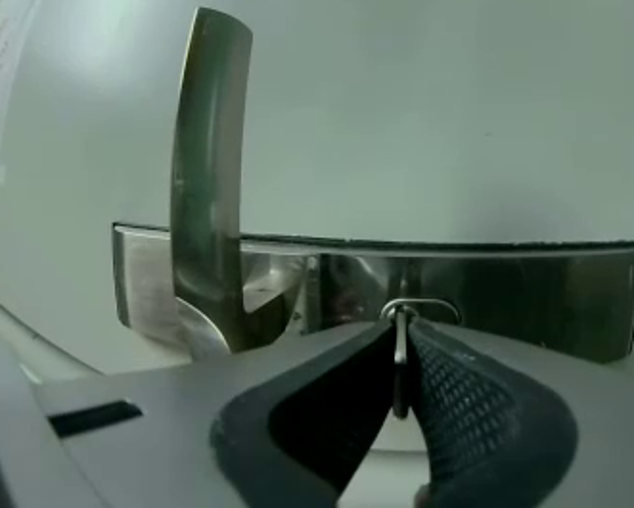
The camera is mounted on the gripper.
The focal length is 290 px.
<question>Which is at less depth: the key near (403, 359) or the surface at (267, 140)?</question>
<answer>the key near (403, 359)</answer>
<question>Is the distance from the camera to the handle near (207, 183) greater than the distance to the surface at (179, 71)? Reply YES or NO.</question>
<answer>NO</answer>
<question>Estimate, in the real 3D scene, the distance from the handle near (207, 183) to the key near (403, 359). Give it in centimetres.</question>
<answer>roughly 9.1 cm</answer>
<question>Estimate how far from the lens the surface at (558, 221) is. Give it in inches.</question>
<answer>roughly 4.3 in</answer>
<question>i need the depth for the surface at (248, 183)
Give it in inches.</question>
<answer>roughly 6.3 in</answer>
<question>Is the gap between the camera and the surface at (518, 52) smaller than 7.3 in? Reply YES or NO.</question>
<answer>YES</answer>
